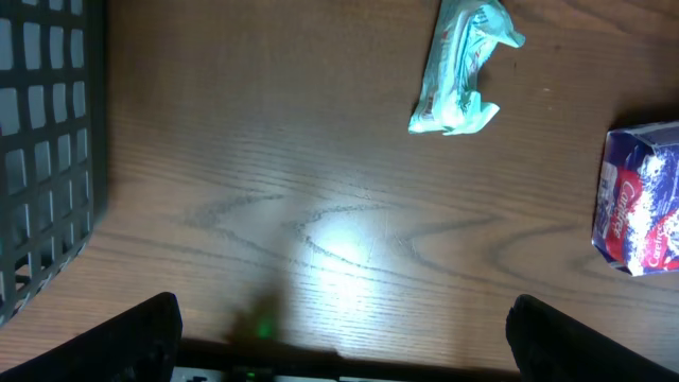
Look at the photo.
Tell me the up/down offset of the teal packet located at 474,25 relative to the end effector's line of sight in the wrist image. Report lengths in centimeters.
Answer: up by 7.1 cm
how far forward along the approach axis is the package located at 634,232 relative to the finger tips
Report lengths in centimeters.
Answer: 18.2 cm
What's the camera's distance to the teal packet located at 474,25? Report lengths in centimeters.
Answer: 24.7 cm
Which way is the teal packet located at 474,25 from the fingertips, left or right, and how far? Report lengths in centimeters.
Answer: right by 9.6 cm
From the jaws, how far left or right is the package located at 634,232? Report lengths in centimeters.
Answer: right by 25.6 cm
